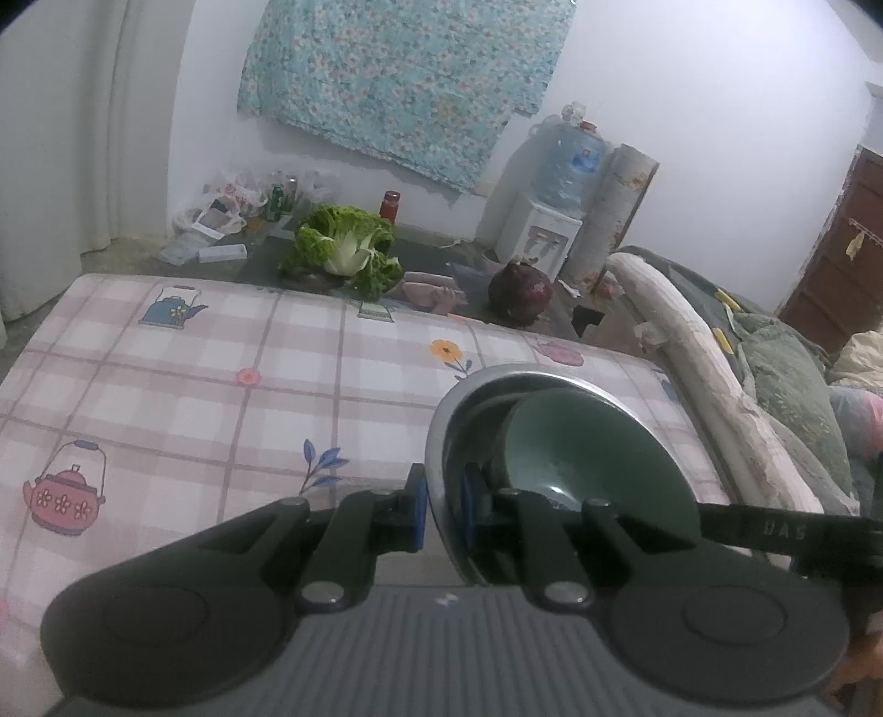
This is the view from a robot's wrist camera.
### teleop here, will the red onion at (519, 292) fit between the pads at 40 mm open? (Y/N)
N.

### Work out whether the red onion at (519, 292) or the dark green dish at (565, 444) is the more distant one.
The red onion.

